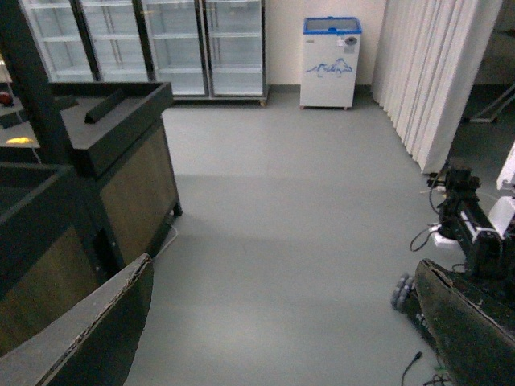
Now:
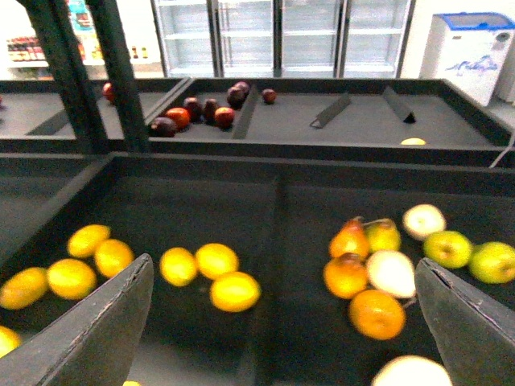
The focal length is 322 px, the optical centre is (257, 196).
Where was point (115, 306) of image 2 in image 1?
on the gripper
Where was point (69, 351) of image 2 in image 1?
on the gripper
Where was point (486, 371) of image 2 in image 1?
on the gripper
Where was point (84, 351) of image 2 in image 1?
on the gripper
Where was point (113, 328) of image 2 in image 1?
on the gripper
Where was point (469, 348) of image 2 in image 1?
on the gripper
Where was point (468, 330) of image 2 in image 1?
on the gripper
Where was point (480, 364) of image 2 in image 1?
on the gripper
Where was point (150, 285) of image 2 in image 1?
on the gripper
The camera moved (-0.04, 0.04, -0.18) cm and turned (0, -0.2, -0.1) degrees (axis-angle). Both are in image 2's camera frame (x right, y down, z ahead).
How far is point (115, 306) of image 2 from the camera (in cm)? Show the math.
Match in image 1: it moves with the camera, so can't triangulate
Depth ≈ 7.6 cm
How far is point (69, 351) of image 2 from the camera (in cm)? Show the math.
Match in image 1: it moves with the camera, so can't triangulate
Depth ≈ 6.2 cm
